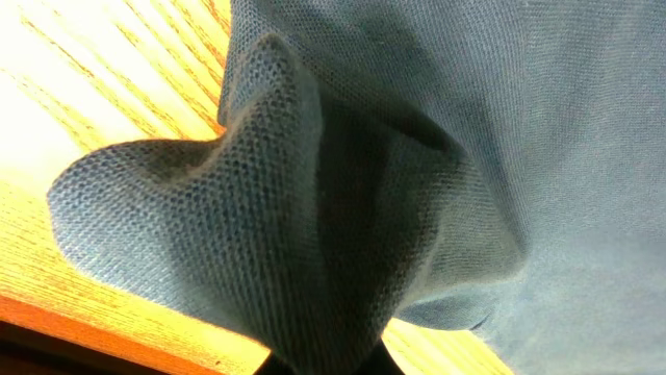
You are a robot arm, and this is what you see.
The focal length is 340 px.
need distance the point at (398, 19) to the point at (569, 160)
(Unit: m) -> 0.099
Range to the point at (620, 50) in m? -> 0.113
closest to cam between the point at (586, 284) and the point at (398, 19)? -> point at (398, 19)
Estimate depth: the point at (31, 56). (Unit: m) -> 0.091
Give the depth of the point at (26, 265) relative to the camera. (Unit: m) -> 0.138
